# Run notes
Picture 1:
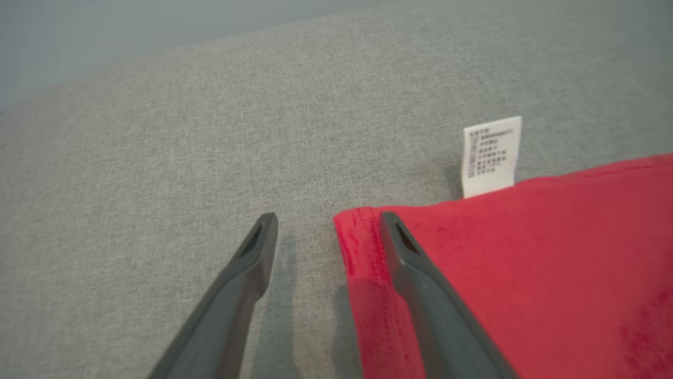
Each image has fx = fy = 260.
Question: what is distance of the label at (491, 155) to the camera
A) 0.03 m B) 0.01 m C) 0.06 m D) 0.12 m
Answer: D

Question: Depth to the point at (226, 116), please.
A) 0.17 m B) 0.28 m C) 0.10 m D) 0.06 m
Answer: A

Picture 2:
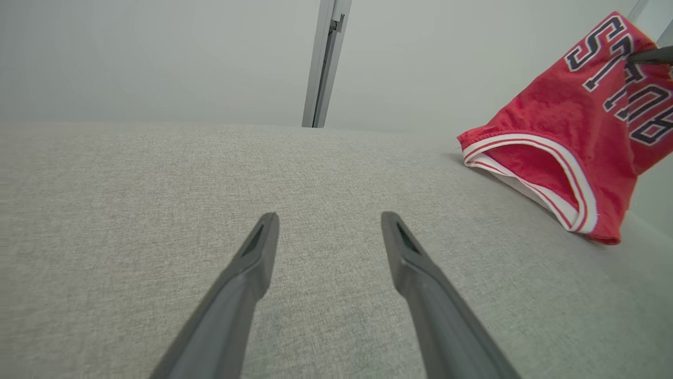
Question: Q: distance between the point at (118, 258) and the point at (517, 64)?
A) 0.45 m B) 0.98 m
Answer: B

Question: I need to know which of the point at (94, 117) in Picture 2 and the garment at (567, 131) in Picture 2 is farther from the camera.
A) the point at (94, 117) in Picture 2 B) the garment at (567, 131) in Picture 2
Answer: A

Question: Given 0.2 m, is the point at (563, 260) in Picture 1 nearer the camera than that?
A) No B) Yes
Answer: B

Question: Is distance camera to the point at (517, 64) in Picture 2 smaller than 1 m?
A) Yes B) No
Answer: A

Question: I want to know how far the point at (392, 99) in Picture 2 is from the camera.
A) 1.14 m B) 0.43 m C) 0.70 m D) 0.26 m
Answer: C

